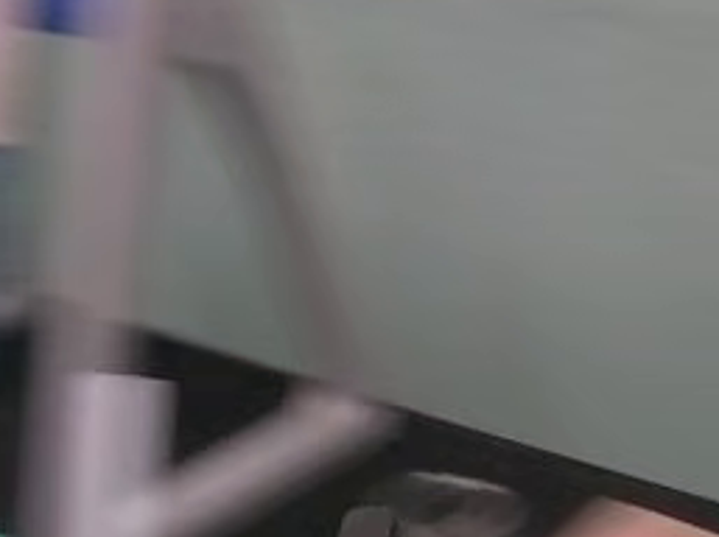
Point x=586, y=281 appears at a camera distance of 79.1 cm.
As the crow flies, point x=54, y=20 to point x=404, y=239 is 48.0 cm.
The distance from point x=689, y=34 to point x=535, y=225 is 19.4 cm.
